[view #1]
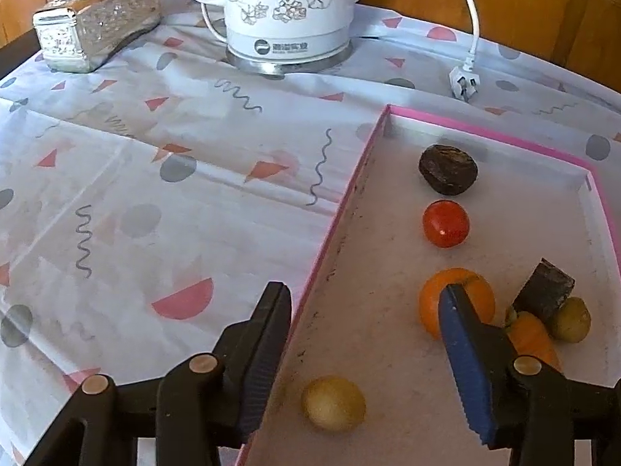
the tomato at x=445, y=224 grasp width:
2.9 cm
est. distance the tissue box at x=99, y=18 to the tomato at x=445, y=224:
47.5 cm
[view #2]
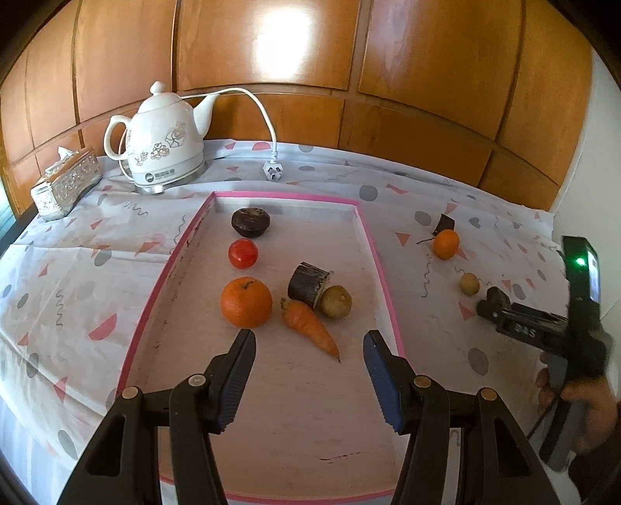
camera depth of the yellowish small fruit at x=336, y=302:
18.3 cm
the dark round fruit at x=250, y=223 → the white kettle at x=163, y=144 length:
22.7 cm
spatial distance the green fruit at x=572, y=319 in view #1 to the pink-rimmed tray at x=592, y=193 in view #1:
12.9 cm
